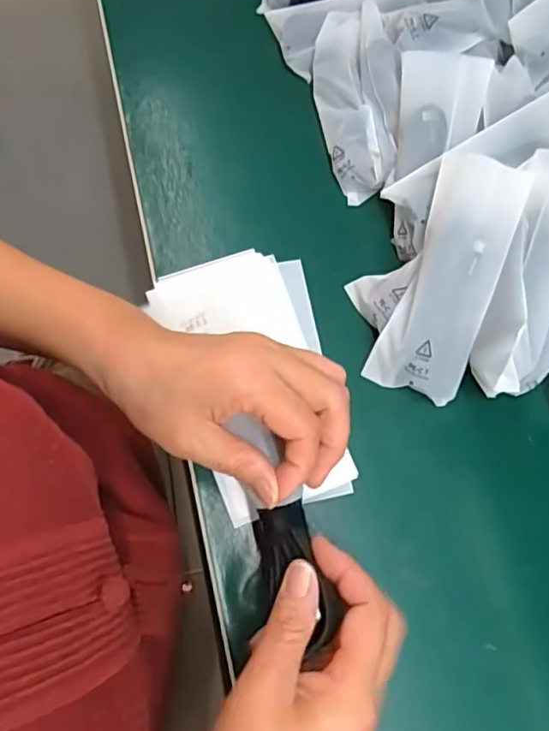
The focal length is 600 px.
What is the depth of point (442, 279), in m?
0.37
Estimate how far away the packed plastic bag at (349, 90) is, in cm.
43.3
